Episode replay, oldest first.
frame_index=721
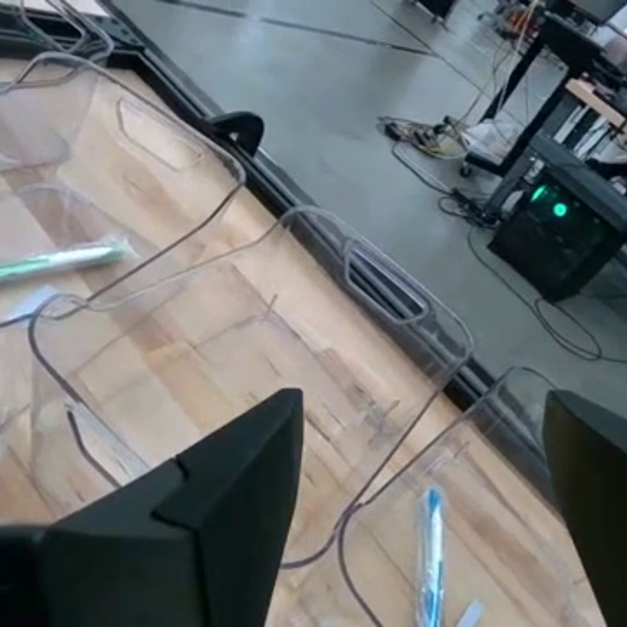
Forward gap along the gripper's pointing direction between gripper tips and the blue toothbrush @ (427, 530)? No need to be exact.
23 cm
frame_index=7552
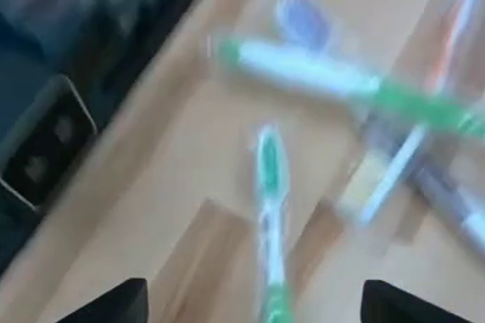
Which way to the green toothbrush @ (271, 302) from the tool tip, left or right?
Right
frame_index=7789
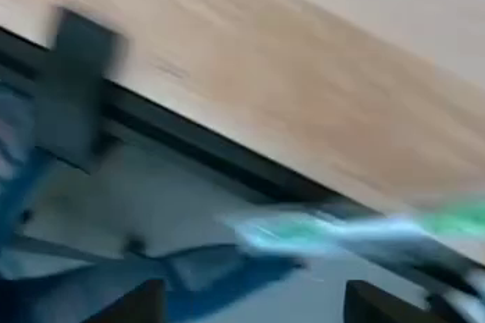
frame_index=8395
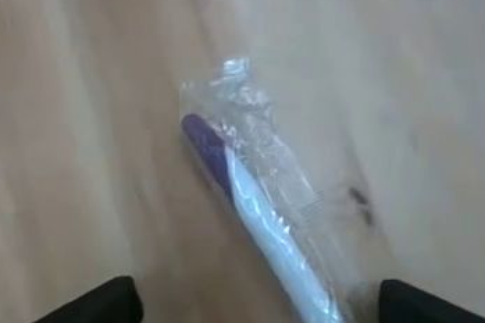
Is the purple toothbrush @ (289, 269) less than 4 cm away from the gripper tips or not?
Yes
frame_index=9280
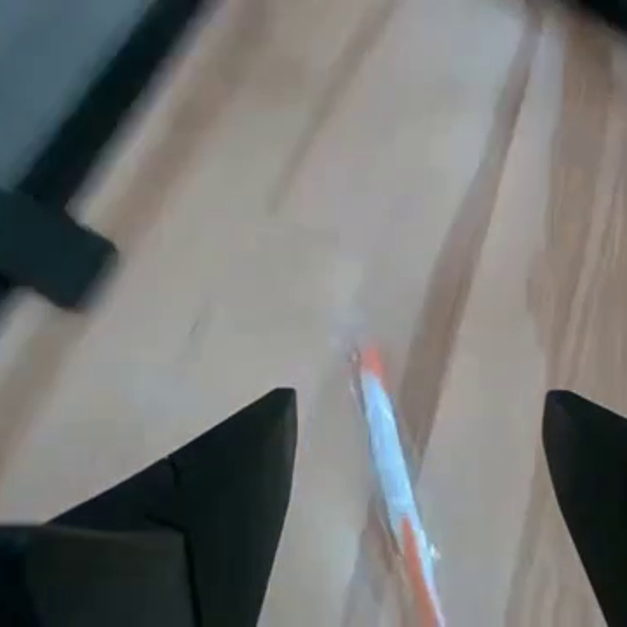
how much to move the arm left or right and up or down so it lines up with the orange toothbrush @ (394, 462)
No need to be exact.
Left: 0 cm; down: 6 cm
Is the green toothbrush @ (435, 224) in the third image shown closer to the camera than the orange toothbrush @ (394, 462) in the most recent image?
Yes
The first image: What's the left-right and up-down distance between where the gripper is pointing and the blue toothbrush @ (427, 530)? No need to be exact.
Right: 3 cm; down: 23 cm
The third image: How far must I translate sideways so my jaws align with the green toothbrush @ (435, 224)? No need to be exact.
Right: 7 cm
